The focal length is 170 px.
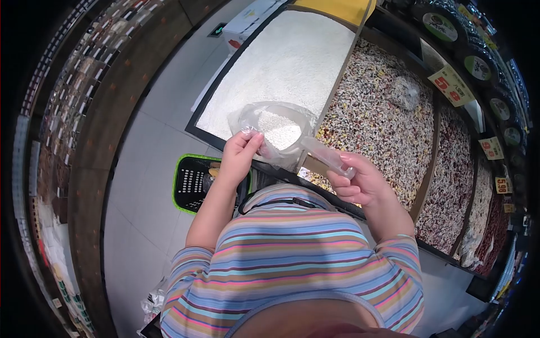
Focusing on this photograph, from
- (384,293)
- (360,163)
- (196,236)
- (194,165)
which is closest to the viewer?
(384,293)

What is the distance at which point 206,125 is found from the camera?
0.546 metres

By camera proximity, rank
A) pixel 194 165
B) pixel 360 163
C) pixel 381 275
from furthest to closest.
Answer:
pixel 194 165 → pixel 360 163 → pixel 381 275

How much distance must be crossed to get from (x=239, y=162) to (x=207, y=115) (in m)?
0.362

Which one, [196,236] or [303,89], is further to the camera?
[303,89]

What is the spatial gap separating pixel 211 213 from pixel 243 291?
178 millimetres

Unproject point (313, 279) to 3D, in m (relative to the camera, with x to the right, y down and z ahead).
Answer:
(0.050, 0.126, 0.179)

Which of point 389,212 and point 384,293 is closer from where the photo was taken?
point 384,293

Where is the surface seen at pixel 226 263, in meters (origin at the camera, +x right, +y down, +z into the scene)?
(-0.065, 0.124, 0.213)

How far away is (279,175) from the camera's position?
1.776 ft

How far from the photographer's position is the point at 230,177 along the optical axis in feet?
0.975

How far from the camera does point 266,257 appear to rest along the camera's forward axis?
0.708 feet

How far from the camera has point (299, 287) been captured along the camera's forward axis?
0.552 ft

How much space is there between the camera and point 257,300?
6.17 inches

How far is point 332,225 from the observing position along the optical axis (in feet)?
0.868

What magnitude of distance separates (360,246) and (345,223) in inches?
1.90

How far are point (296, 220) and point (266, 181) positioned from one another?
1054 mm

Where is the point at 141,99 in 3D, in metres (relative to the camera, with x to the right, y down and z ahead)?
(-1.388, -0.798, 1.303)

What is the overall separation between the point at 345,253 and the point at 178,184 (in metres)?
1.092

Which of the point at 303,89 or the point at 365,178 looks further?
the point at 303,89

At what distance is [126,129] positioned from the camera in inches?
52.89

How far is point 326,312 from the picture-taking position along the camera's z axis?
137 mm

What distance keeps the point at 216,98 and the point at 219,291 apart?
0.570 meters
